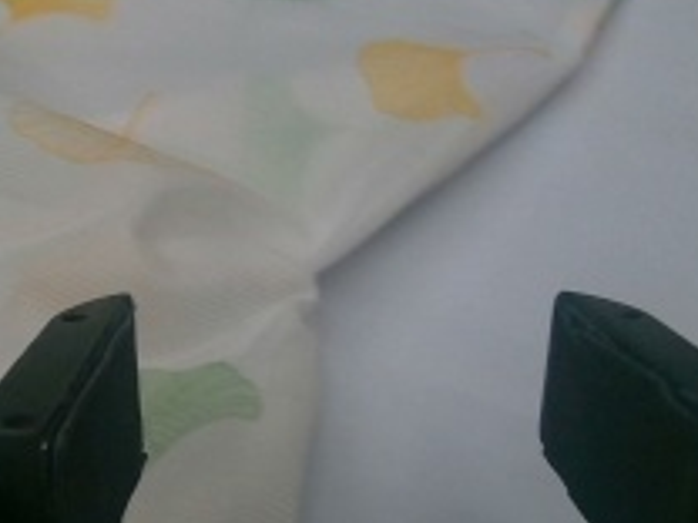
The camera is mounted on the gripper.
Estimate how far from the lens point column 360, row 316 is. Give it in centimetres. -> 19.7 cm.
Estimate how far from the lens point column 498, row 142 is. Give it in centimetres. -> 25.1 cm.
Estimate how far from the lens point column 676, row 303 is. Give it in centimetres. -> 21.2 cm.
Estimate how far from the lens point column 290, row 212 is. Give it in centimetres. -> 21.1 cm.
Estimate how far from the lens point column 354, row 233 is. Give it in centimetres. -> 21.0 cm.
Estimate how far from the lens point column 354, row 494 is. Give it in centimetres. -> 16.4 cm.
